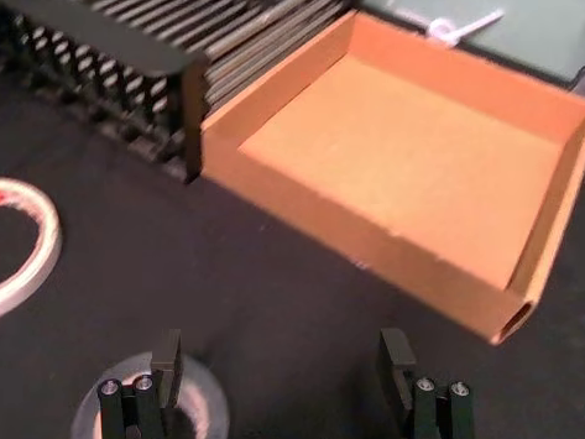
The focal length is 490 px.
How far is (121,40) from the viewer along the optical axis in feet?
0.816

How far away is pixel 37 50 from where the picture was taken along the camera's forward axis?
0.328 meters

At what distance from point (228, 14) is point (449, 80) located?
20.2cm

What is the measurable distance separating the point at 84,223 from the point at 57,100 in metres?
0.113

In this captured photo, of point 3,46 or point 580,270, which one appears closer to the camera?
point 580,270

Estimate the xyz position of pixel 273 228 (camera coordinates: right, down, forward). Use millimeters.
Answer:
(-11, 5, 290)

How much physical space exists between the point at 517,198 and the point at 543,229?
0.054m

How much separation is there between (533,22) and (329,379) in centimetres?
37.3

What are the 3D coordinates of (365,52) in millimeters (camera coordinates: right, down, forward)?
(63, -145, 420)

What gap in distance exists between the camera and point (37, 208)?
0.268 meters

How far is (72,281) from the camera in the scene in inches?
9.88

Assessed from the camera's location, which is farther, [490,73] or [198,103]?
[490,73]

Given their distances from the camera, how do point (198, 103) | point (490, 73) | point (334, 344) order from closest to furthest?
1. point (334, 344)
2. point (198, 103)
3. point (490, 73)

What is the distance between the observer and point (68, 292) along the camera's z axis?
9.70 inches

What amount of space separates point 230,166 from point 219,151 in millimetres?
11

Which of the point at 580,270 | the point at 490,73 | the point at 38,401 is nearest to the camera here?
the point at 38,401

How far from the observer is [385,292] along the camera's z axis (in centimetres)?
27.0

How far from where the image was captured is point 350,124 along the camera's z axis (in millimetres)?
364

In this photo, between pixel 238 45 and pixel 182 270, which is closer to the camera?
pixel 182 270

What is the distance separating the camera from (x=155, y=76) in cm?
23.2

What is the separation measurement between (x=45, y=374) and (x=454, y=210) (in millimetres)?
250

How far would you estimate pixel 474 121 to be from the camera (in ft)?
1.259

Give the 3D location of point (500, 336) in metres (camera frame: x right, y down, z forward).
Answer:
(0.104, 0.059, 0.253)
